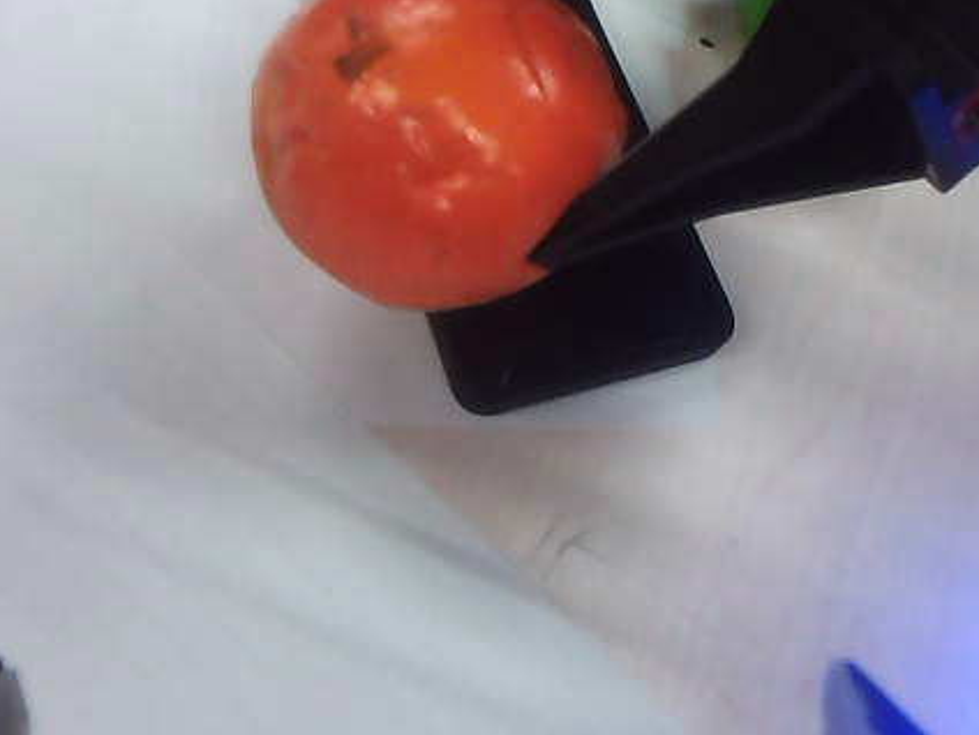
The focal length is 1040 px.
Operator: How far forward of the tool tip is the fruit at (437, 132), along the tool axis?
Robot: 0.114 metres ahead.
